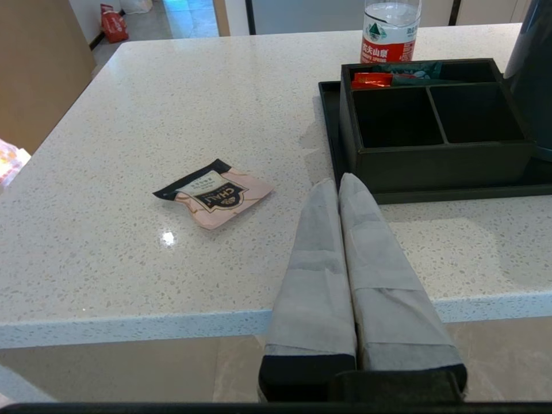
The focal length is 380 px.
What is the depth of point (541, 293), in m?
0.302
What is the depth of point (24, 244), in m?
0.357
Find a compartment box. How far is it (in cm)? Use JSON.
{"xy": [436, 135], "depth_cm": 35.4}
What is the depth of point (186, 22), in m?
3.201
